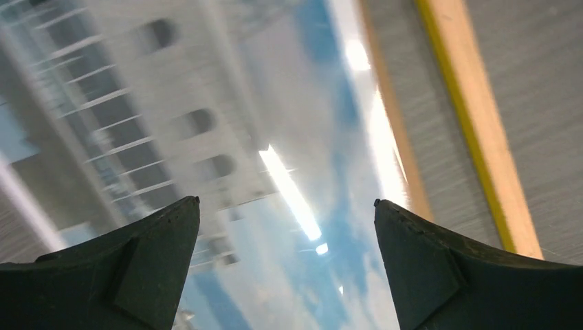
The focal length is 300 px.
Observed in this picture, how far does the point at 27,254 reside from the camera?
10.58 inches

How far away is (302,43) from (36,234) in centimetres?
27.9

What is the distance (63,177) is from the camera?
0.234m

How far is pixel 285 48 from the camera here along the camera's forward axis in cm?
18.6

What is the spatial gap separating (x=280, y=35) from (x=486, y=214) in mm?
193

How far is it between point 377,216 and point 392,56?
0.333ft

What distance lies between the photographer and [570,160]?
0.645ft

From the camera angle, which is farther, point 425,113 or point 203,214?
point 203,214

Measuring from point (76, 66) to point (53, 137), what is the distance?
0.201 ft

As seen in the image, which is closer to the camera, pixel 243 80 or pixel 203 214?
pixel 243 80

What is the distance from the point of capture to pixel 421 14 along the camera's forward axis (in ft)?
0.566

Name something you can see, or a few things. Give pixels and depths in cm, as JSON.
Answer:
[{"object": "frame rail", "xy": [485, 137], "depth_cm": 19.2}]

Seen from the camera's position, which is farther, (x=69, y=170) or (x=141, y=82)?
(x=69, y=170)

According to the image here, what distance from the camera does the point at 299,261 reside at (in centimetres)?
24.5

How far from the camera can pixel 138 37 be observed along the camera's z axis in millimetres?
190

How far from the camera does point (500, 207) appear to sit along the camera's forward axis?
8.17 inches

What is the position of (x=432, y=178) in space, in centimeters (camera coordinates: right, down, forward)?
(10.0, 0.8, 20.9)

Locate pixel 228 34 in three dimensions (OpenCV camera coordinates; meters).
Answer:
(-0.039, -0.083, 0.185)
